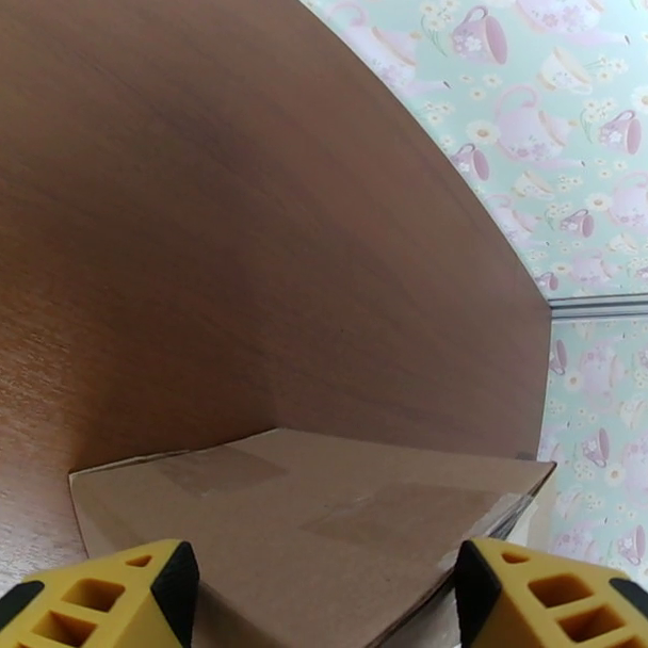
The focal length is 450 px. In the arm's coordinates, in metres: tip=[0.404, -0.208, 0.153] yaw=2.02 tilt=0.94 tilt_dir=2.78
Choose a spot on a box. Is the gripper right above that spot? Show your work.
Box: at (323, 538)
Where the gripper would land: (128, 466)
Error right in the picture ~ 0.016 m
Error up in the picture ~ -0.006 m
Picture right, in the arm's axes = (cos(yaw), sin(yaw)) = (cos(2.02), sin(2.02)) = (-0.434, 0.901)
Picture up, in the arm's axes = (-sin(yaw), cos(yaw)) = (-0.901, -0.434)
Move = error right * picture right + error up * picture up = 0.016 * (-0.434, 0.901) + (-0.006) * (-0.901, -0.434) = (-0.002, 0.017) m
New position = tip + move = (0.404, -0.208) + (-0.002, 0.017) = (0.402, -0.191) m
Length of the move = sqrt((-0.002)**2 + 0.017**2) = 0.017 m
Lined up (within 0.02 m)? 0.017 < 0.02, so yes
